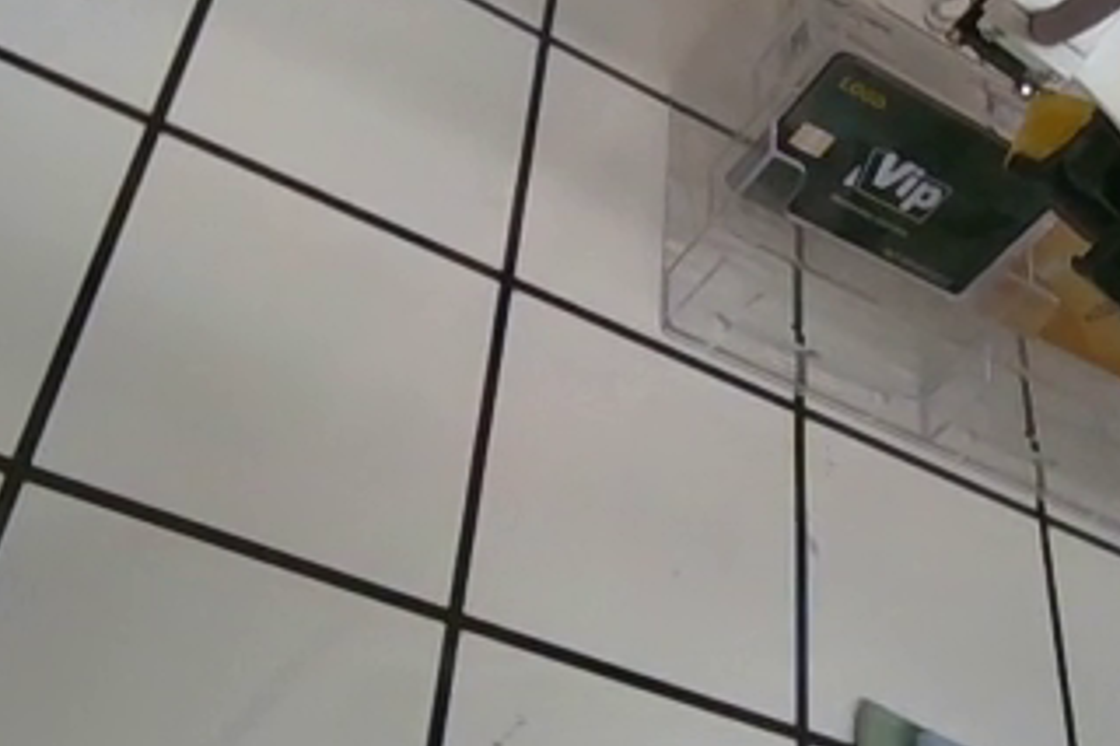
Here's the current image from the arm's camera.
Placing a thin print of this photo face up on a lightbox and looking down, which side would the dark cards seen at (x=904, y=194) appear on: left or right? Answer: right
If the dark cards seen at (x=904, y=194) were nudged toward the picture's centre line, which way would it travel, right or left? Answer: left
